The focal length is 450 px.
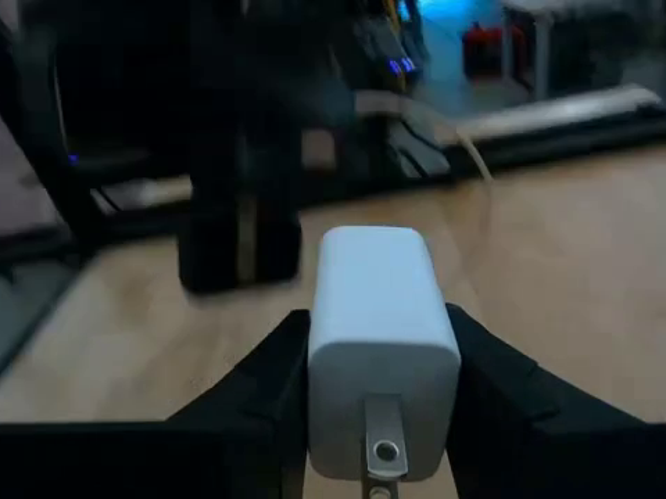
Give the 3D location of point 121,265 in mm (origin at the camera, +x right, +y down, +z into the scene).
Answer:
(-234, 18, 492)

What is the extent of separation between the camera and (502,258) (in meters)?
0.37

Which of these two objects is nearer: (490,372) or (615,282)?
(490,372)

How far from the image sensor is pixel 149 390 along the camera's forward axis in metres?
0.33

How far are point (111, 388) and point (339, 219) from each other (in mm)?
259

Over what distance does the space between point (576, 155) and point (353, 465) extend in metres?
0.48

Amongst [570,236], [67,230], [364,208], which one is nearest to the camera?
[570,236]

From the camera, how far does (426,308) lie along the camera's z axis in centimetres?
8.5

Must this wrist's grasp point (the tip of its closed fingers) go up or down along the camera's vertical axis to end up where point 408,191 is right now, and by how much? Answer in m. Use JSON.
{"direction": "up", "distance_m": 0.081}

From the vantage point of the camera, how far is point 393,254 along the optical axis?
10.1 centimetres

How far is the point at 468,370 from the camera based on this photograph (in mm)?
79

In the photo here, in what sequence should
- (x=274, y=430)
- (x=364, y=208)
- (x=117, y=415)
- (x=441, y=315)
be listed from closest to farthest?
(x=274, y=430), (x=441, y=315), (x=117, y=415), (x=364, y=208)

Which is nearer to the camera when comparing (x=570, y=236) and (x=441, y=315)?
(x=441, y=315)

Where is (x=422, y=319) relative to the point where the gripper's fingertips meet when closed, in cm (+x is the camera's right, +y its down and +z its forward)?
(0.7, -0.7, -2.7)

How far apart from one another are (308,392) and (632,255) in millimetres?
351

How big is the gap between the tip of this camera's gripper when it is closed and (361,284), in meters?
0.02

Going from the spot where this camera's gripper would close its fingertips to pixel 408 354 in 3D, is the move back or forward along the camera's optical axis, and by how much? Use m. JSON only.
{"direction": "back", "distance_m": 0.032}

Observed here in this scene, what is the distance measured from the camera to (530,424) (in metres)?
0.06

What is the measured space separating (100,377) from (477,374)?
0.36 m

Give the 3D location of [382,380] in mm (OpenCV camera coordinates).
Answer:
(9, 23, 79)

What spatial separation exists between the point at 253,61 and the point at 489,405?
0.13 metres

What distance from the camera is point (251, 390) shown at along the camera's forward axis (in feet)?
0.21

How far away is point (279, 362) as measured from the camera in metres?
0.07

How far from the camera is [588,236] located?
1.213 feet

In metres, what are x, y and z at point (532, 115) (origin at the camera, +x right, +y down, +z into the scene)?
(0.236, -0.159, 0.534)

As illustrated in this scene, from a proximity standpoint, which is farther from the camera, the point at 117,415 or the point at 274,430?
the point at 117,415

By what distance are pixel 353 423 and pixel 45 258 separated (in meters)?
0.58
